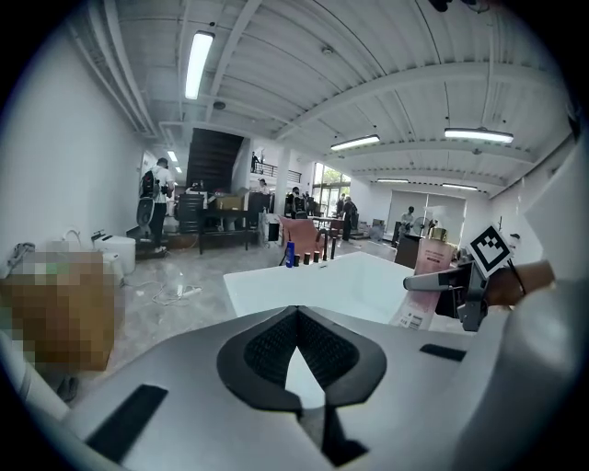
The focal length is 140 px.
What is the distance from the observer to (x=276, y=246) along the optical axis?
3398mm

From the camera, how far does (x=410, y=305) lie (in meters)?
0.196

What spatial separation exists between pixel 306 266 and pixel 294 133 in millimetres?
3577

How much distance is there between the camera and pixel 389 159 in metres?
3.510

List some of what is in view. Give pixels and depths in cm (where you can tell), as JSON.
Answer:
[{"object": "bottle", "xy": [431, 261]}, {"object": "bathtub", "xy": [313, 285], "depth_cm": 106.9}]

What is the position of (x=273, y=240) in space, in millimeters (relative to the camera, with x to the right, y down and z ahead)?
(-516, 106, 3316)

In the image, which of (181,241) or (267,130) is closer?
(181,241)

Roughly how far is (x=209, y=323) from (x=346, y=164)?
5.685 m

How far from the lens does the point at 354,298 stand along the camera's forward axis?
4.515 feet

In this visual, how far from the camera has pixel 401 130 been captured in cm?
202.5

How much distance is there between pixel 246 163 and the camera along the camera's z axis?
3343mm

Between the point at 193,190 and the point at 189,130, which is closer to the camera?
the point at 189,130

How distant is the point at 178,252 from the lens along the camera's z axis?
88.34 inches

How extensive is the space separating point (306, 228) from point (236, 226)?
2441 millimetres

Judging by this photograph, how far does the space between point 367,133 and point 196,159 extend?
4.602 metres

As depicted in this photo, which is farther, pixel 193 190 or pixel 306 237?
pixel 193 190

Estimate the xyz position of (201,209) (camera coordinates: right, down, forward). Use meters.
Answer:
(-1.751, -0.502, 2.280)

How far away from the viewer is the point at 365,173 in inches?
190.03
